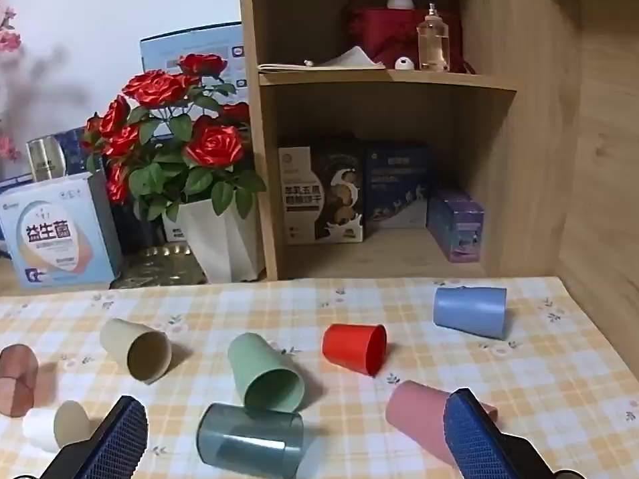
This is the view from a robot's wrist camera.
**Question:** Who's closer to the camera, the blue-white box at [58, 224] or the blue cup at [467, 309]?
**Answer:** the blue cup

**Question:** For my lab report, what is the width of the blue cup at [467, 309]?
**Answer:** approximately 6.4cm

**Question:** Which of the two, the green cup at [255, 357] or the beige cup at [140, 351], is further from the camera?
**Answer:** the beige cup

